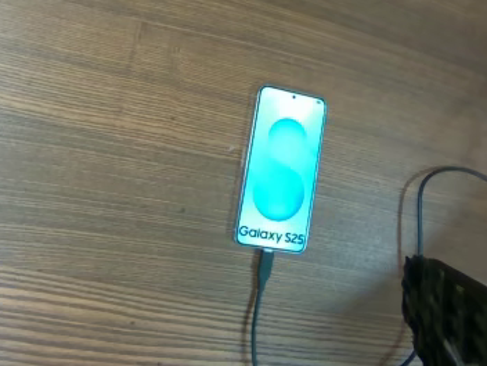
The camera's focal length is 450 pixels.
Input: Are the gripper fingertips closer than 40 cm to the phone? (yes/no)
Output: yes
